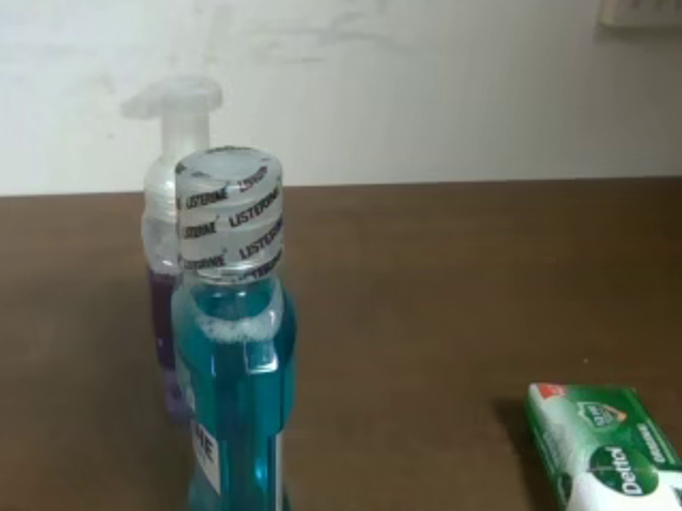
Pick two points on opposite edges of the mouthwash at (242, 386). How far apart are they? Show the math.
Real span ≈ 3.4 cm
Opposite edges: (184, 391), (293, 382)
Span in the image = √((293 - 184)² + (391 - 382)²) = 109 px
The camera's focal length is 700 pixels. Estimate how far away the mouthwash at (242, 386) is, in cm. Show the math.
Depth = focal length · real span / span in the image = 700 · 3.4 / 109 = 21.8 cm
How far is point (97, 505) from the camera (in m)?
0.312
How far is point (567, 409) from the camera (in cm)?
32.6
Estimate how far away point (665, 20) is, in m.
0.603
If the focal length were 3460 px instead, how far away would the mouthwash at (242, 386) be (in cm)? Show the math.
Depth = focal length · real span / span in the image = 3460 · 3.4 / 109 = 107.9 cm
